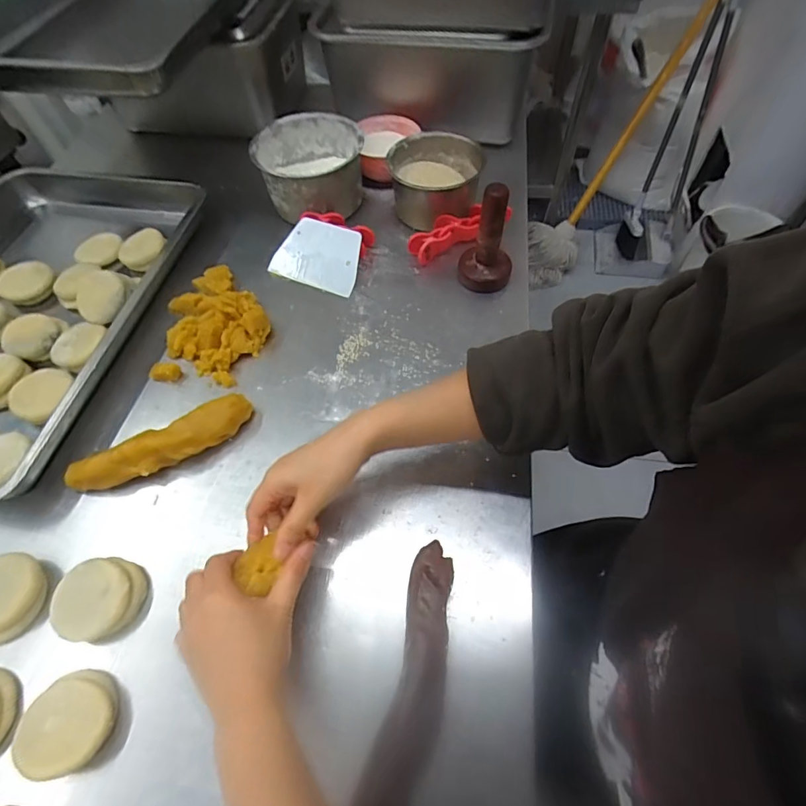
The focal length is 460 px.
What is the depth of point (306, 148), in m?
0.622
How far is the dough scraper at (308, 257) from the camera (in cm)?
61.1
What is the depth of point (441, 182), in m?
0.613
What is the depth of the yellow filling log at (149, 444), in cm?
46.8
